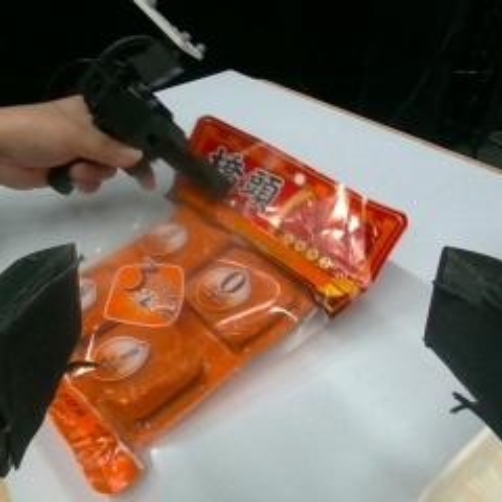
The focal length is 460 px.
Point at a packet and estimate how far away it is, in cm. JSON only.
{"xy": [256, 262], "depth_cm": 32.6}
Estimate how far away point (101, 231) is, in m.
0.407
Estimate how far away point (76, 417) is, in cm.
25.4
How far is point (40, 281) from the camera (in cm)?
8.0
